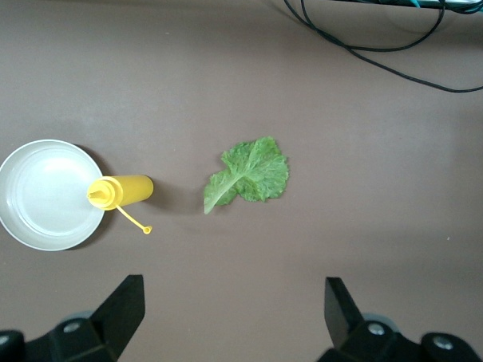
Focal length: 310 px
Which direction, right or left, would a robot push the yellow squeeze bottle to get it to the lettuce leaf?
Right
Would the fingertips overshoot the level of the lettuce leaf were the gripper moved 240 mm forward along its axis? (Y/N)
N
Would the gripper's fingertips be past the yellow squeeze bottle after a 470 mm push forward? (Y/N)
Y
